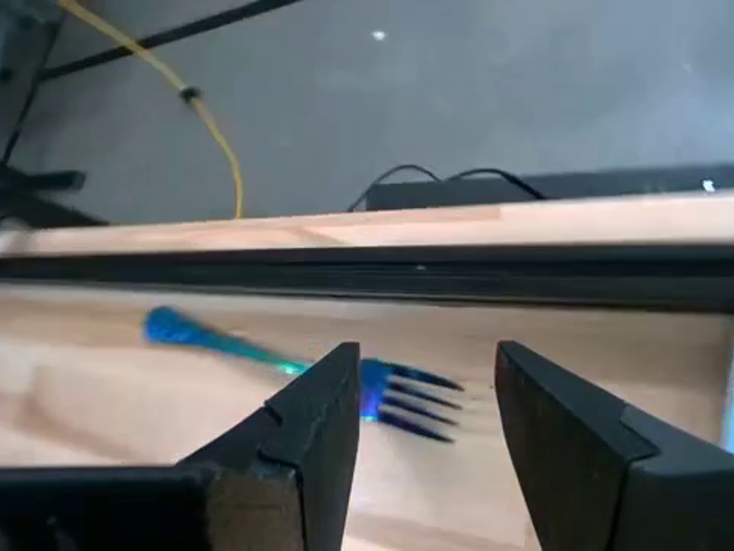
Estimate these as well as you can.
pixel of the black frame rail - x=422, y=274
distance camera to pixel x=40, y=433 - 320 millimeters
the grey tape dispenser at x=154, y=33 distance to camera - not in the image
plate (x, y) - plate not visible
